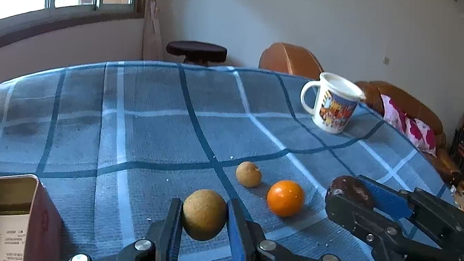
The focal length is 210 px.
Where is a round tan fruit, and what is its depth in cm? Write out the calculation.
Pixel: (205, 208)
Edges: (205, 189), (205, 240)
Size in the image = 240 - 189 = 51 px
Real size ≈ 2.8 cm
Depth = focal length × real size / size in the image = 210 × 2.8 / 51 = 11.5 cm
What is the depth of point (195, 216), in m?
0.104
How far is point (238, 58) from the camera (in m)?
2.298
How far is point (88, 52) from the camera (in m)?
1.323
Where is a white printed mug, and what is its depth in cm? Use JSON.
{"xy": [338, 97], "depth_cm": 30.9}
